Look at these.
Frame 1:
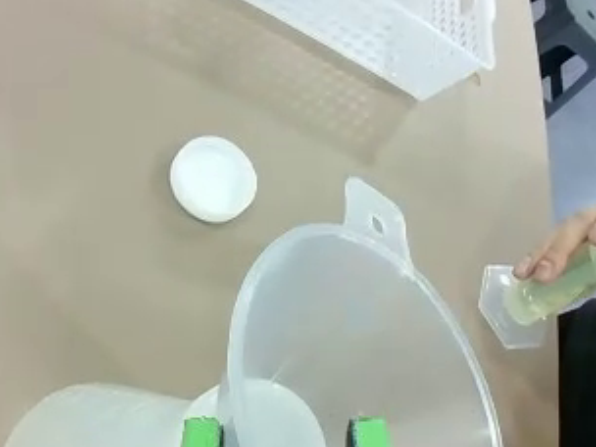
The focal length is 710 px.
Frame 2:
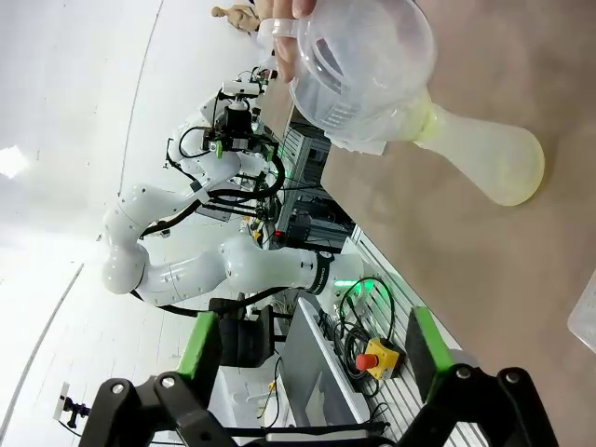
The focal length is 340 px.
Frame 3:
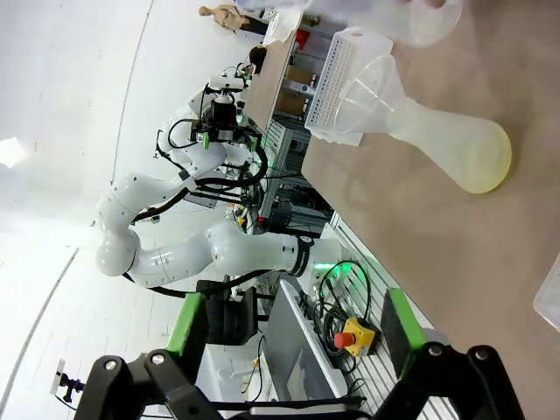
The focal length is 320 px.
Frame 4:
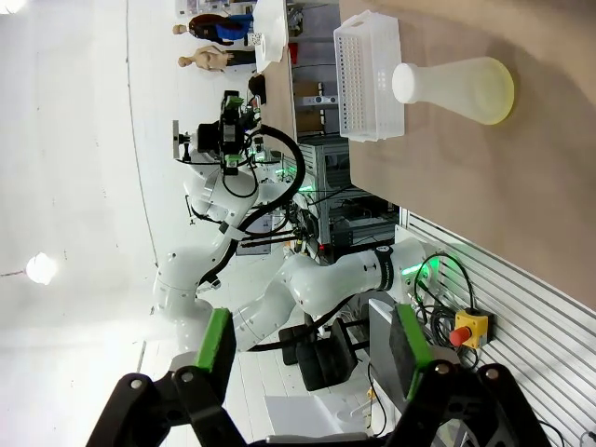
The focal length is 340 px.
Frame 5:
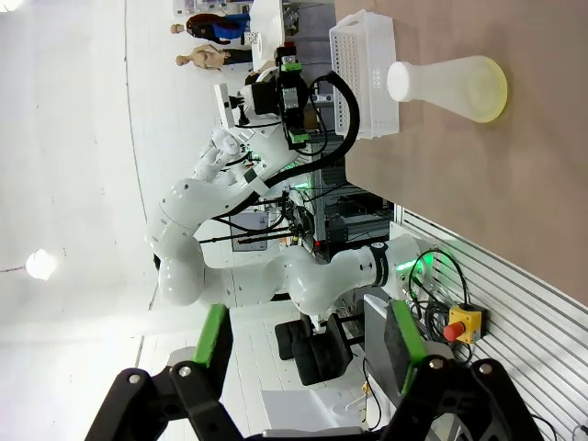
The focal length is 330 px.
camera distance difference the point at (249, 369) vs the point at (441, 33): 2227 mm
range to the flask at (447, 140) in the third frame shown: 315 mm
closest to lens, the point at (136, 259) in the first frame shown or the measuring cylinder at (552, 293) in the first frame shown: The point at (136, 259) in the first frame shown
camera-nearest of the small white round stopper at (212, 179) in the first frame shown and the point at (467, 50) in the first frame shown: The small white round stopper at (212, 179) in the first frame shown
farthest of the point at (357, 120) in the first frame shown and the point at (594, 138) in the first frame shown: The point at (594, 138) in the first frame shown
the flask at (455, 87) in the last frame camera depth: 368 mm
